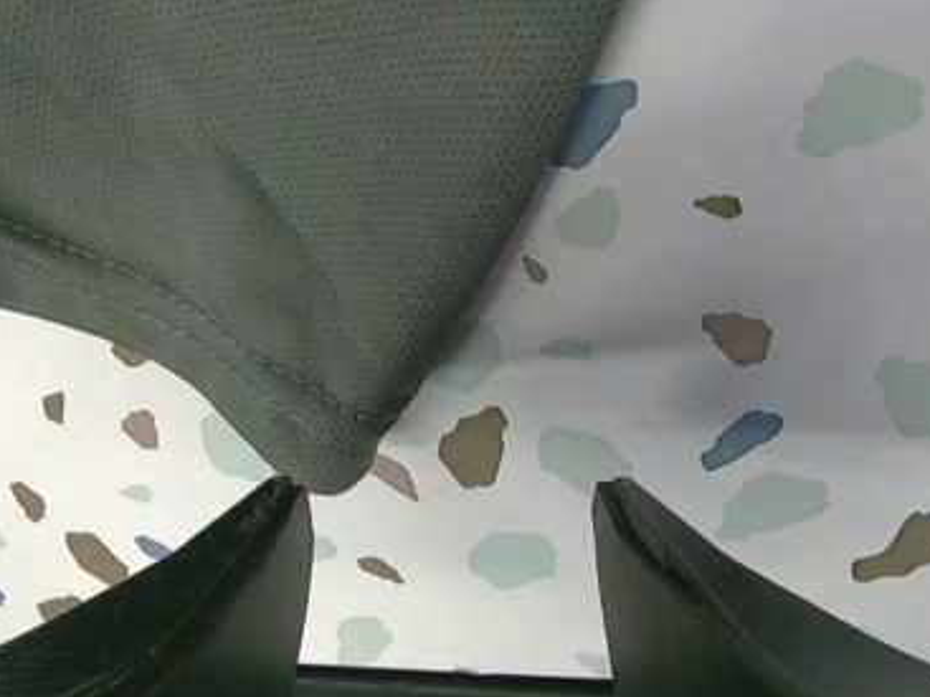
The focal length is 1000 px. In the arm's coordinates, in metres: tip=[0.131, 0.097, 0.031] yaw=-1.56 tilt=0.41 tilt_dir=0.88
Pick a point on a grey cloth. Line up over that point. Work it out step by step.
Grey cloth: at (188, 57)
Going straight down, the gripper lands at: (497, 398)
Gap right in the picture ~ -0.048 m
Gap up in the picture ~ 0.055 m
Picture right, in the arm's axes = (cos(yaw), sin(yaw)) = (cos(-1.56), sin(-1.56)) = (0.011, -1.000)
Picture up, in the arm's axes = (-sin(yaw), cos(yaw)) = (1.000, 0.011)
Move = gap right * picture right + gap up * picture up = -0.048 * (0.011, -1.000) + 0.055 * (1.000, 0.011) = (0.054, 0.049) m
Goal = tip + move = (0.131, 0.097) + (0.054, 0.049) = (0.185, 0.146) m
Distance to move = sqrt(0.054**2 + 0.049**2) = 0.073 m
Already lined up (within 0.02 m)? 0.073 >= 0.02, so no
